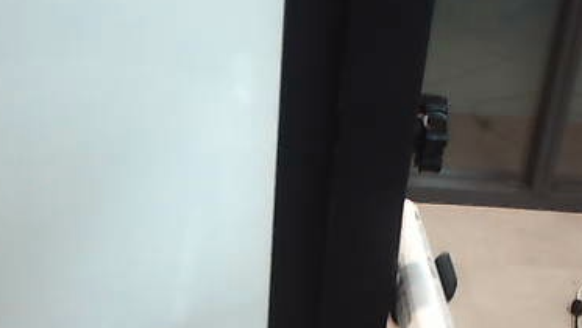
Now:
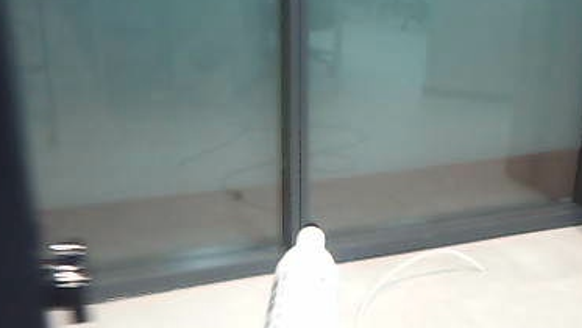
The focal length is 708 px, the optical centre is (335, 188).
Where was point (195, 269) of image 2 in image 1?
[431, 191]
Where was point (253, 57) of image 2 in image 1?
out of view
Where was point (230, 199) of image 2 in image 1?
[477, 128]
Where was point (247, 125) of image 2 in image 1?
[509, 56]
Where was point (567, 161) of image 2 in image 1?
out of view
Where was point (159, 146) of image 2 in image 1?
hidden
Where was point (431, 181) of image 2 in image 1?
out of view
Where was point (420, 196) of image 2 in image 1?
out of view
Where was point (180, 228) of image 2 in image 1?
hidden
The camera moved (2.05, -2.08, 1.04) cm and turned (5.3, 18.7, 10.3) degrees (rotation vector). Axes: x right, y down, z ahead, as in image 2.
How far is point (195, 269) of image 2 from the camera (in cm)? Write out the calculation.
Same point in image 1: (431, 191)
Lens distortion: small
With the camera's turn undone = (431, 191) rotated by (-5.3, -18.7, -10.3) degrees = (204, 261)
Shift in x = 204 - 195 = 9 px, too small to triangulate
Depth ≈ 195.3 cm
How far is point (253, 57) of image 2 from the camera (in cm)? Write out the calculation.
Same point in image 1: out of view, so can't triangulate
Depth ≈ 182.1 cm
